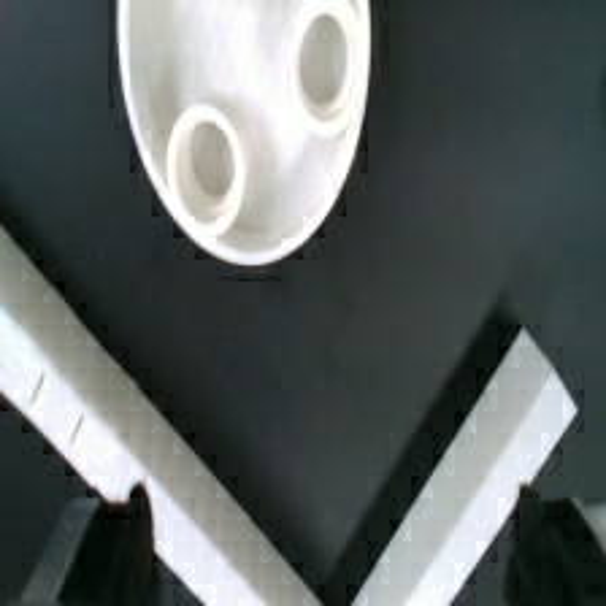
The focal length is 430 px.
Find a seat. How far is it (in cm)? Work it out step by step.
Location: (196, 60)
Edge pixels: (133, 132), (358, 132)
Apparent size = 358 - 133 = 225 px
Real size ≈ 9.4 cm
Distance = focal length × real size / apparent size = 430 × 9.4 / 225 = 18.0 cm
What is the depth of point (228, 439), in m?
0.244
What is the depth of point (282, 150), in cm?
20.8
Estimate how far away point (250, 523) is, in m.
0.253
